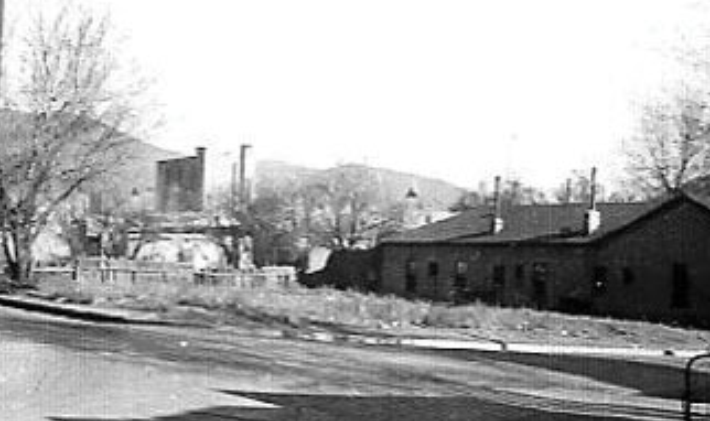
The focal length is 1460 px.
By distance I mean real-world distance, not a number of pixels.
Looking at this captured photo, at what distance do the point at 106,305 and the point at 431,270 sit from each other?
3281cm

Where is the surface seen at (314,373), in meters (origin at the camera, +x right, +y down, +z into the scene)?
(-0.63, 2.50, 22.31)

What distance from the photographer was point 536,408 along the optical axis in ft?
62.0

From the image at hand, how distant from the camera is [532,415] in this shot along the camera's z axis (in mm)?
17908

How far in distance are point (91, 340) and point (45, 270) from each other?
41781mm

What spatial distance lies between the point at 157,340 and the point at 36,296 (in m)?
19.6

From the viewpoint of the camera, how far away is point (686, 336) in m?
45.5

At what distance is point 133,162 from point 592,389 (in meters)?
35.6

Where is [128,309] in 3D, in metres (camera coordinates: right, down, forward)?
(-6.18, 2.71, 39.75)

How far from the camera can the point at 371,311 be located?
4398cm

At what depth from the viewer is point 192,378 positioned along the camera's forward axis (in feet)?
65.7

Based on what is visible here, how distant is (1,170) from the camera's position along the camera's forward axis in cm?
5081

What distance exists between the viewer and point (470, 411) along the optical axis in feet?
58.9

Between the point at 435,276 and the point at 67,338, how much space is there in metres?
46.9

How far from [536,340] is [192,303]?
10.9 metres

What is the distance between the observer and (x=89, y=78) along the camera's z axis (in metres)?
49.7

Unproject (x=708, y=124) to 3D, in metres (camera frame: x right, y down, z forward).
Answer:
(1.99, -0.48, 8.31)

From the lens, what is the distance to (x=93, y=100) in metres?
50.0
